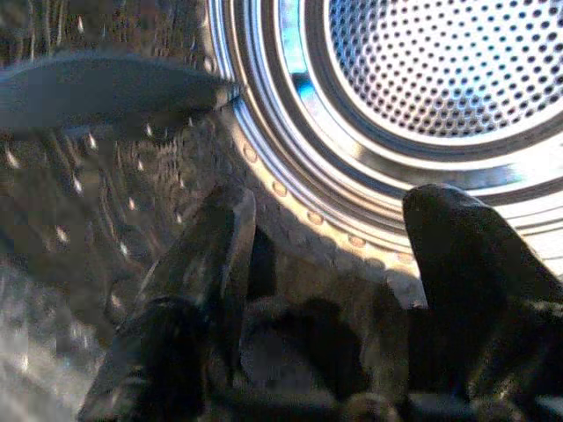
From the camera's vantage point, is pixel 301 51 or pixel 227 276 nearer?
pixel 227 276

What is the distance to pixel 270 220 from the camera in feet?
1.536

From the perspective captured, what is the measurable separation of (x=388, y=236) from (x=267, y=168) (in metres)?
0.184

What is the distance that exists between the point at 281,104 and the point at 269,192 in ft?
0.417

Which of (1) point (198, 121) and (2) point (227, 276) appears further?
(1) point (198, 121)

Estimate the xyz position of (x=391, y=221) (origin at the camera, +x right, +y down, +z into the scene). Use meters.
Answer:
(0.142, 0.017, 0.465)

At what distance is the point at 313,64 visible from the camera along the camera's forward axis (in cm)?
49.5

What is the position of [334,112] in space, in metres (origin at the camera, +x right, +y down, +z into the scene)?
(0.073, -0.134, 0.496)

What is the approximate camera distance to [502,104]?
0.432 m

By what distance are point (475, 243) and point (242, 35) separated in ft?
1.608

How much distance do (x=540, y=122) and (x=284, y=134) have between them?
308mm

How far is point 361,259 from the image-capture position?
1.441 feet

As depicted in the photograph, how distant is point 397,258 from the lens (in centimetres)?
43.3

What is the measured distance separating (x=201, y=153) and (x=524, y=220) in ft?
1.275

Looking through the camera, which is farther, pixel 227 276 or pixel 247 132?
pixel 247 132

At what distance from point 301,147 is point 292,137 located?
0.060ft

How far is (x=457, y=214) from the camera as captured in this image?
72mm

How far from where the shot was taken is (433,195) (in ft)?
0.278

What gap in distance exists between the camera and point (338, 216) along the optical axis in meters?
0.479

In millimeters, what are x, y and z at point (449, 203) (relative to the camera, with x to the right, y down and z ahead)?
(36, -1, 77)

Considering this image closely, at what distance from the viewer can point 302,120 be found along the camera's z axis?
499 millimetres
